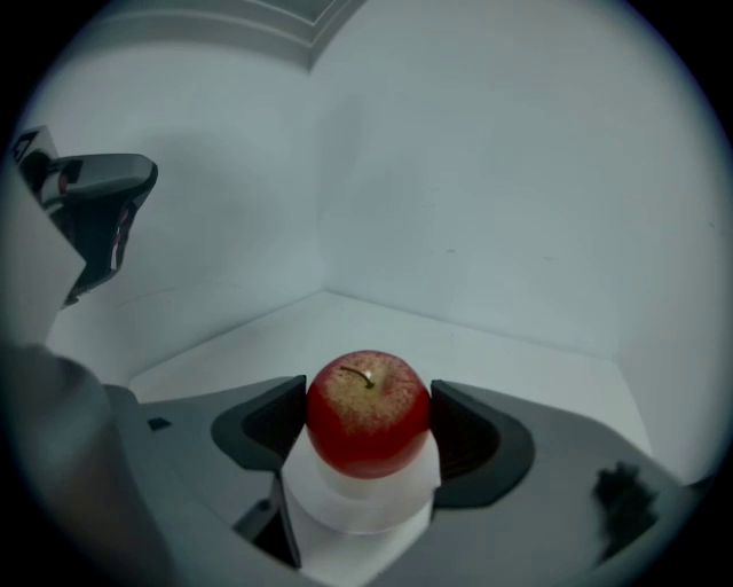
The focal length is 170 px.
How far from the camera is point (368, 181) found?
14.87 inches

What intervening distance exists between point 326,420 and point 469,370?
25.7 centimetres

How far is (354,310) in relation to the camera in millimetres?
457

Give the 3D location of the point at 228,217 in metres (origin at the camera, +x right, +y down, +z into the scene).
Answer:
(-0.348, -0.188, 0.345)

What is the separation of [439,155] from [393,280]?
292 millimetres

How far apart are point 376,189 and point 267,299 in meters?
0.42

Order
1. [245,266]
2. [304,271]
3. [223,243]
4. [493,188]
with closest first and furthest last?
[493,188] → [223,243] → [245,266] → [304,271]

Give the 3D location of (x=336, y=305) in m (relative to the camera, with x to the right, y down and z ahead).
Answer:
(-0.089, 0.038, 0.488)

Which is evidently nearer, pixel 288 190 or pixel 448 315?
pixel 448 315

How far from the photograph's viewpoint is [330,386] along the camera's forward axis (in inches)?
2.90

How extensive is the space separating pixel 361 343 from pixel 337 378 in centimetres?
25.7

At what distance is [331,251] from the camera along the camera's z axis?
21.07 inches

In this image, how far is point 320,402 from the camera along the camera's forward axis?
0.07 meters

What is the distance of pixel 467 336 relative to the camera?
0.31 metres

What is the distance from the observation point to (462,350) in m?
0.28

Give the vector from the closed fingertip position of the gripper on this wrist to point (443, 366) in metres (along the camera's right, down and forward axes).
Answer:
(0.131, 0.067, 0.148)

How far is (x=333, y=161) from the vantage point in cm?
41.6

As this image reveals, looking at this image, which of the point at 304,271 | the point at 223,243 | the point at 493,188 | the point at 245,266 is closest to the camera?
the point at 493,188

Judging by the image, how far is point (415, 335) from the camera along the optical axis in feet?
1.11

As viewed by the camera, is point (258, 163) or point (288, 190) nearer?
point (258, 163)

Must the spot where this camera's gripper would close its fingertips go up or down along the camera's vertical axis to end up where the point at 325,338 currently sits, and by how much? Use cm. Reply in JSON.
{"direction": "down", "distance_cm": 4.4}

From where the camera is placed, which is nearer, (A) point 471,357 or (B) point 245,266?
(A) point 471,357

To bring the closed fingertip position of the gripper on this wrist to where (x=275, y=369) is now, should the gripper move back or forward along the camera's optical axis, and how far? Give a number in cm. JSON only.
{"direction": "forward", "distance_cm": 16.0}

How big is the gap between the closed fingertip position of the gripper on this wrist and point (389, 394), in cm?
4.1

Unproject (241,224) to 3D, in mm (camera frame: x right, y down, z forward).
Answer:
(-328, -177, 374)

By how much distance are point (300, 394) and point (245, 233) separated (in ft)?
1.56
